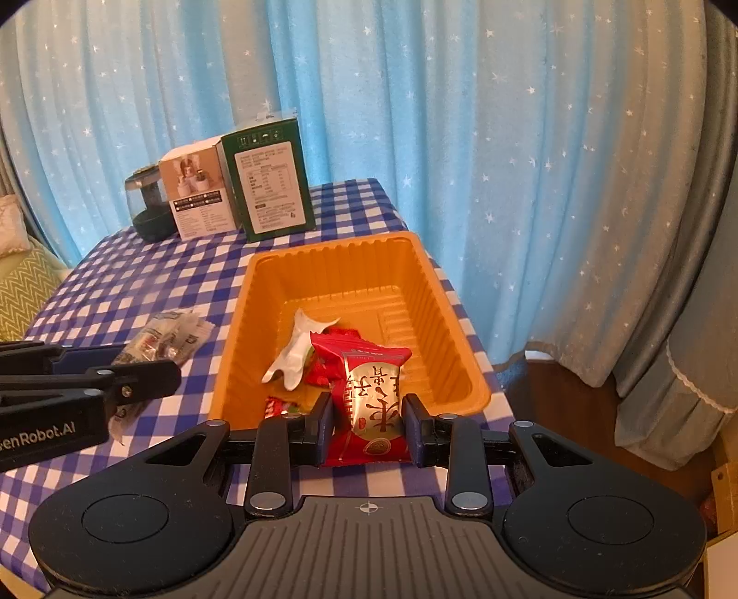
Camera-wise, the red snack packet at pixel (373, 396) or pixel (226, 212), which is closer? The red snack packet at pixel (373, 396) is closer.
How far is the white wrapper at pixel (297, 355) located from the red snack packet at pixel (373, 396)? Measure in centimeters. Just about 22.7 centimeters.
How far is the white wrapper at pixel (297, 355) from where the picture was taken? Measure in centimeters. It's 34.2 centimeters away.
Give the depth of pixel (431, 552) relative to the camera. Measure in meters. Maybe 0.045 meters.
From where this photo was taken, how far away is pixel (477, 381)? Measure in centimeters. It's about 24.6 centimeters away.
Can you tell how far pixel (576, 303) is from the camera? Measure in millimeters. 1035 millimeters.
